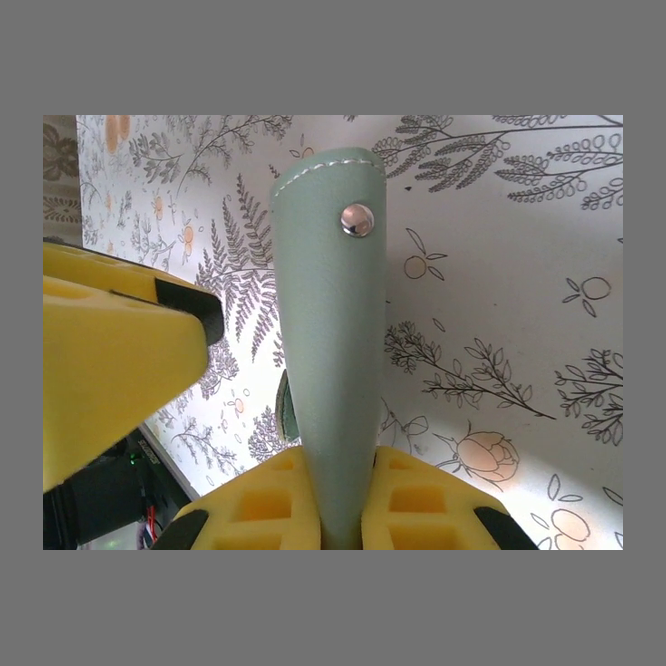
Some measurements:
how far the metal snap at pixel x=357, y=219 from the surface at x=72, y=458 65mm.
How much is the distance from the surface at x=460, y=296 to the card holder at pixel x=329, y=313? 64mm.
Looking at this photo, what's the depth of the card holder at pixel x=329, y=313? 62mm.
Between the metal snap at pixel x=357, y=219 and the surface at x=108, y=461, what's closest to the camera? The metal snap at pixel x=357, y=219.
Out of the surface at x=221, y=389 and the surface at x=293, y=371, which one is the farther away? The surface at x=221, y=389.
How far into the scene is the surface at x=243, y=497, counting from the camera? 67mm.
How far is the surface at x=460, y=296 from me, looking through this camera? 111mm.
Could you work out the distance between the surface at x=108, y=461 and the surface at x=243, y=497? 333mm.
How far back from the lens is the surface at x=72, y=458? 62mm.
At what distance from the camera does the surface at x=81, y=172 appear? 430mm.
